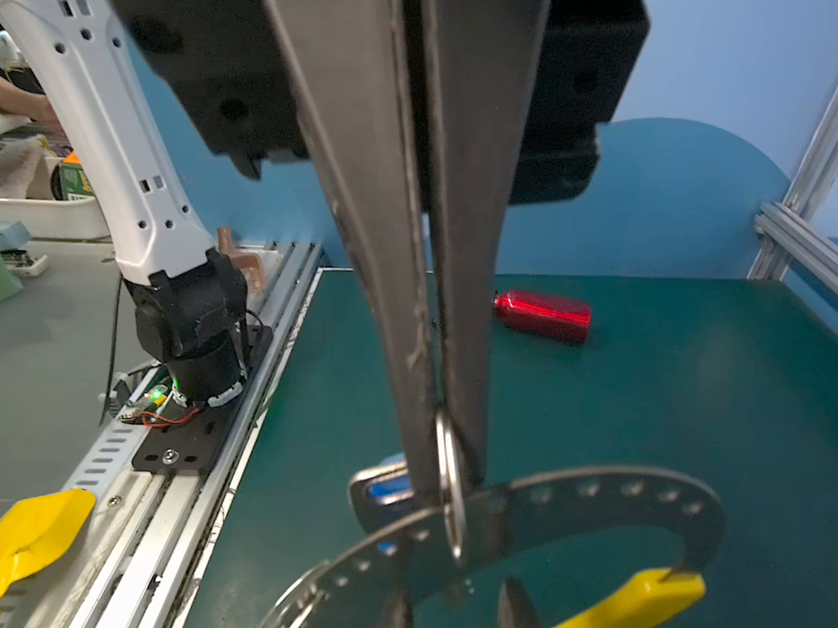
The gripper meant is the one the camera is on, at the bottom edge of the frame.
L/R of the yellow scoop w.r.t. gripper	left
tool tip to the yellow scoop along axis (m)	0.188
